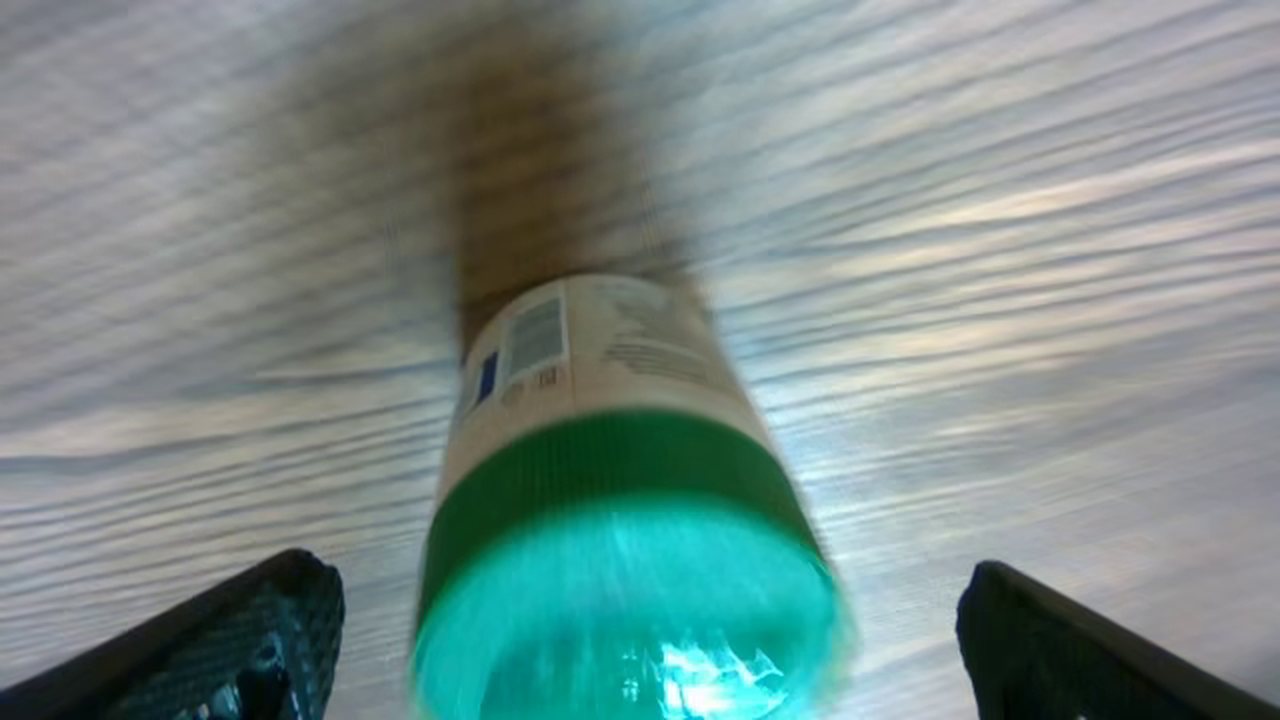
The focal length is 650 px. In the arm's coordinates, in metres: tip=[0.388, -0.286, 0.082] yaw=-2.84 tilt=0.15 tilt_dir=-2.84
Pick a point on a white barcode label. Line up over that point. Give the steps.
White barcode label: pixel (535, 331)
Where the gripper would land: (637, 591)
Error right in the picture ≈ -0.013 m
Error up in the picture ≈ 0.019 m
Picture right, in the arm's axes = (cos(yaw), sin(yaw)) = (cos(-2.84), sin(-2.84)) = (-0.955, -0.297)
Picture up, in the arm's axes = (-sin(yaw), cos(yaw)) = (0.297, -0.955)
Move = error right × picture right + error up × picture up = -0.013 × (-0.955, -0.297) + 0.019 × (0.297, -0.955) = (0.018, -0.014) m
Goal = tip + move = (0.388, -0.286) + (0.018, -0.014) = (0.406, -0.300) m
Length of the move = √(0.018² + (-0.014)²) = 0.023 m
Already lined up (within 0.02 m)? 0.023 ≥ 0.02, so no
